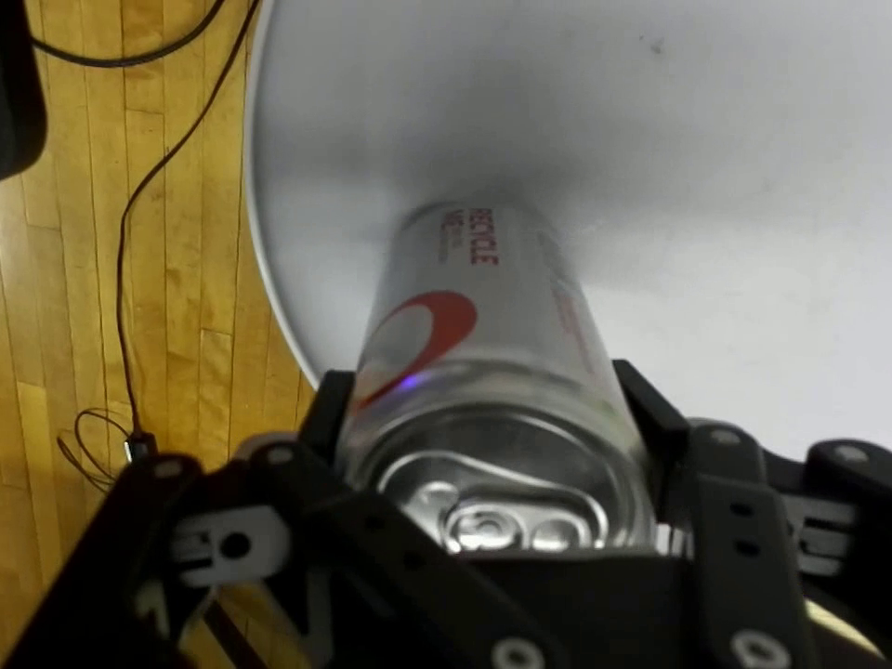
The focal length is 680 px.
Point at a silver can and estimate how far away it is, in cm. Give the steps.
Location: (491, 371)
Opposite edges: (355, 378), (614, 371)
Size in pixels = sqrt((614 - 355)**2 + (378 - 371)**2) = 259 px
Real size ~ 5.3 cm
Depth = focal length * real size / size in pixels = 680 * 5.3 / 259 = 13.9 cm
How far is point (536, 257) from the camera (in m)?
0.170
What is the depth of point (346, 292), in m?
0.212
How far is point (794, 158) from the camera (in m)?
0.176
